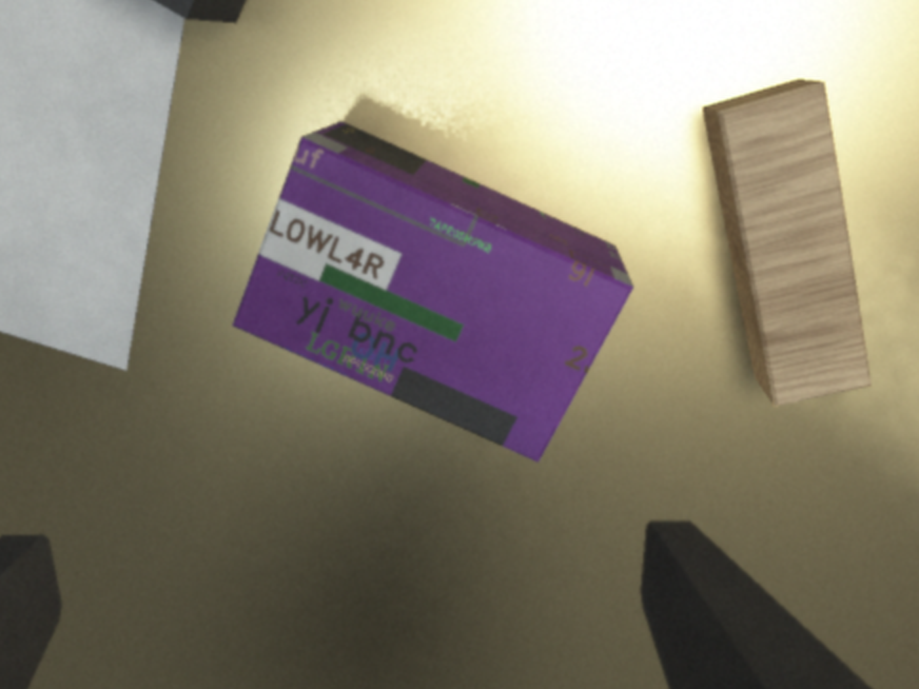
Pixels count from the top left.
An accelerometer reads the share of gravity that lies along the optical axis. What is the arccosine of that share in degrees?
20°
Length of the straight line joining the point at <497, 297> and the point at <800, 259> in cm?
7 centimetres
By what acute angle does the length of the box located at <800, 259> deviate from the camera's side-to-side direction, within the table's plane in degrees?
74°
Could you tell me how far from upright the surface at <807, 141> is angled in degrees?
90°
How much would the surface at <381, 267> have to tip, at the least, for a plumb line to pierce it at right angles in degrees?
0°
